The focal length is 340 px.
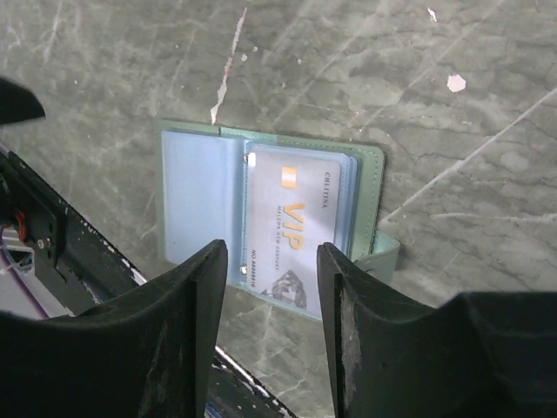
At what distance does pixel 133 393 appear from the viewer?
0.211 feet

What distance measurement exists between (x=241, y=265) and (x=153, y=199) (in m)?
0.093

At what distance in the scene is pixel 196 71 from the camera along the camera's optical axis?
0.212 m

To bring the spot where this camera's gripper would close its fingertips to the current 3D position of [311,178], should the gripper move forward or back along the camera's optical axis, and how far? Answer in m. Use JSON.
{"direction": "forward", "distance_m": 0.029}

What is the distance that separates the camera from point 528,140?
133 millimetres

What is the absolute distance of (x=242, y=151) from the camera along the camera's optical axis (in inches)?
7.95

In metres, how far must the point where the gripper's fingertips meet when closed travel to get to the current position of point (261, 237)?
0.056

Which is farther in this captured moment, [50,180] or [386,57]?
[50,180]

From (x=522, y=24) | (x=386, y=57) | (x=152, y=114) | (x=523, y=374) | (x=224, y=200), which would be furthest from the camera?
(x=152, y=114)

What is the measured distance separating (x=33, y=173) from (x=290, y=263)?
31.6 cm

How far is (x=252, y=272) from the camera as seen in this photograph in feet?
0.703

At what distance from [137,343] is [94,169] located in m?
0.275

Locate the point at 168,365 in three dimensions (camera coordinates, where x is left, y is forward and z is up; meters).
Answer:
(0.027, 0.079, -0.037)

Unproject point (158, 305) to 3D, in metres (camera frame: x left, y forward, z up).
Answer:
(0.031, 0.083, -0.024)

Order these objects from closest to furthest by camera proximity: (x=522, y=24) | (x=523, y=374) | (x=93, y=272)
(x=523, y=374) → (x=522, y=24) → (x=93, y=272)

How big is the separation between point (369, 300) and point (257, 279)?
139mm

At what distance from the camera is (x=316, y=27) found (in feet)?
0.549

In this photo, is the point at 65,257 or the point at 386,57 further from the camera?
the point at 65,257

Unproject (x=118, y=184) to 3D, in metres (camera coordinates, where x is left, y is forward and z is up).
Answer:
(0.137, 0.281, 0.018)

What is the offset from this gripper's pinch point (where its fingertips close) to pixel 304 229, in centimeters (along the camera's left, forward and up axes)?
(-1.4, 3.8, 0.4)

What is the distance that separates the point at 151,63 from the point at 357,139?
0.154 meters

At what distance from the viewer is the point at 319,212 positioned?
18.1cm

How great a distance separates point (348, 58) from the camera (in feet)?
0.533

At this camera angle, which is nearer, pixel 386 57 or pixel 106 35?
pixel 386 57

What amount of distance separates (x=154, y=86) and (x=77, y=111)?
0.102m

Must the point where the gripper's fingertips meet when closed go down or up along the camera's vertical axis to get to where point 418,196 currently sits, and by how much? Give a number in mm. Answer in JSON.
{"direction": "up", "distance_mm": 22}

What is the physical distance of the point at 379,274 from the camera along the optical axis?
0.519 feet
